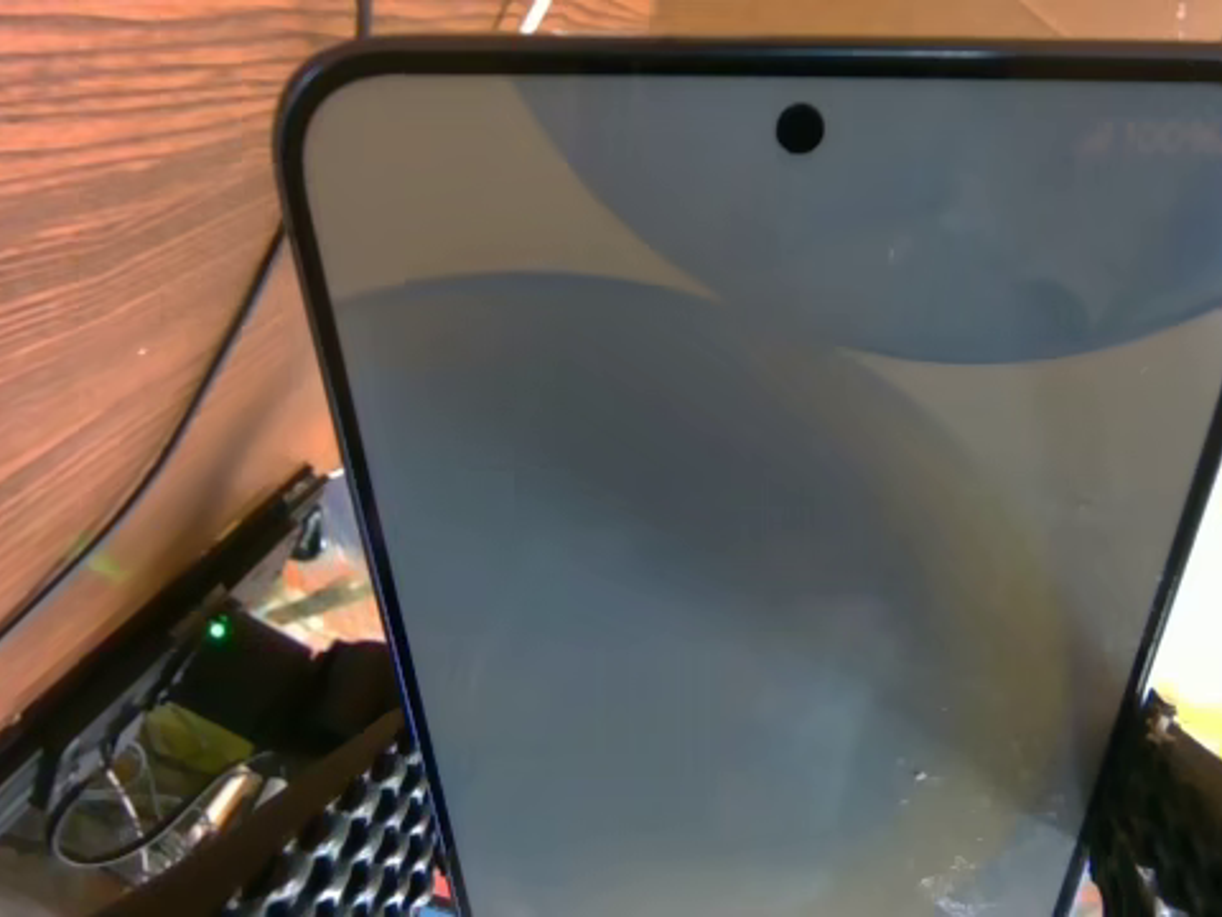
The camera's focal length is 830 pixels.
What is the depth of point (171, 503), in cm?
41.9
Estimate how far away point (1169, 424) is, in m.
0.068
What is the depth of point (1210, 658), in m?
1.070
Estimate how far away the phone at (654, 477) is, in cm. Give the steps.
Physical size ≈ 7.5 cm
Opposite edges: (350, 477), (1210, 477)
Size in the image = 1210 - 350 = 860 px
Distance from the camera = focal length × physical size / size in the image = 830 × 7.5 / 860 = 7.2 cm
